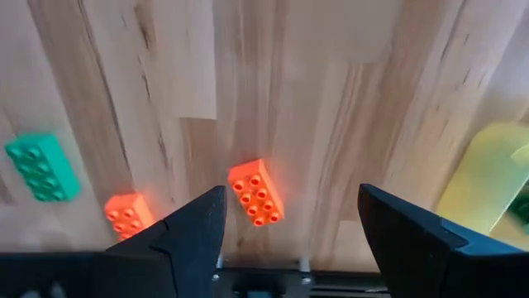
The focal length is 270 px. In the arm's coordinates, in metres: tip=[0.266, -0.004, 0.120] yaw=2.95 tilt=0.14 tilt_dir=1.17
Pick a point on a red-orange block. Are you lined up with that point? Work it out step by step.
Red-orange block: pixel (249, 178)
Spot straight below the gripper: (287, 95)
Offset right in the picture ≈ -0.033 m
Offset up in the picture ≈ -0.068 m
Picture right, in the arm's axes = (cos(yaw), sin(yaw)) = (cos(2.95), sin(2.95)) = (-0.982, 0.190)
Picture up, in the arm's axes = (-sin(yaw), cos(yaw)) = (-0.190, -0.982)
Move = offset right · picture right + offset up · picture up = -0.033 · (-0.982, 0.190) + (-0.068) · (-0.190, -0.982) = (0.045, 0.061) m
Goal = tip + move = (0.266, -0.004) + (0.045, 0.061) = (0.311, 0.057) m
Length of the move = √(0.045² + 0.061²) = 0.076 m
Lined up (within 0.02 m)? 0.076 ≥ 0.02, so no
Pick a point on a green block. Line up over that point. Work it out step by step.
Green block: pixel (35, 152)
Spot straight below the gripper: (287, 95)
Offset right in the picture ≈ -0.217 m
Offset up in the picture ≈ -0.044 m
Picture right, in the arm's axes = (cos(yaw), sin(yaw)) = (cos(2.95), sin(2.95)) = (-0.982, 0.190)
Picture up, in the arm's axes = (-sin(yaw), cos(yaw)) = (-0.190, -0.982)
Move = offset right · picture right + offset up · picture up = -0.217 · (-0.982, 0.190) + (-0.044) · (-0.190, -0.982) = (0.221, 0.002) m
Goal = tip + move = (0.266, -0.004) + (0.221, 0.002) = (0.487, -0.002) m
Length of the move = √(0.221² + 0.002²) = 0.221 m
Lined up before moving (within 0.02 m)? 0.221 ≥ 0.02, so no
